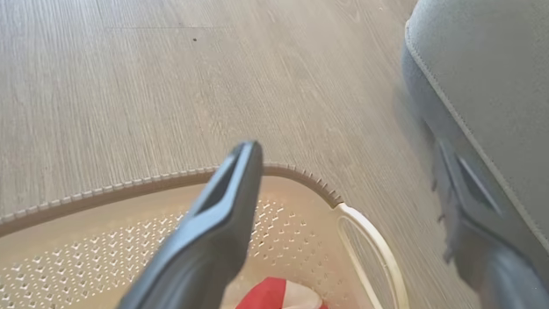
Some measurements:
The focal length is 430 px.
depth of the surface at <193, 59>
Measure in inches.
about 24.9 in
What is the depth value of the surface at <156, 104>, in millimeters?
about 574 mm
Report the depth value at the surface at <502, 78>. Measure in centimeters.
about 46.5 cm
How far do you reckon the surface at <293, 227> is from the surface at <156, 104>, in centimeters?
about 26.5 cm
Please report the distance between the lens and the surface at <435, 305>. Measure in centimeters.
about 51.7 cm
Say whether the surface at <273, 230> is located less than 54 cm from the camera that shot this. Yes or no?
yes
